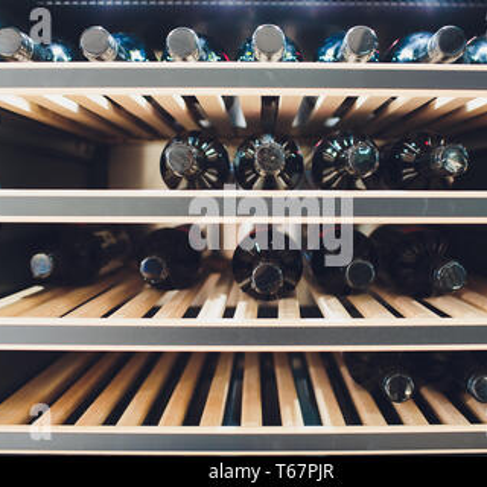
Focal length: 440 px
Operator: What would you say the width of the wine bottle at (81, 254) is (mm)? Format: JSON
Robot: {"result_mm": 64}
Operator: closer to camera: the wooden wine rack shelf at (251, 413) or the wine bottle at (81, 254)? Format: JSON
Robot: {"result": "wooden wine rack shelf"}
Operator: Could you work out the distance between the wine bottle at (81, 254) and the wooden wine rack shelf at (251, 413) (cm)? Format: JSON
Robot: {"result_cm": 26.6}
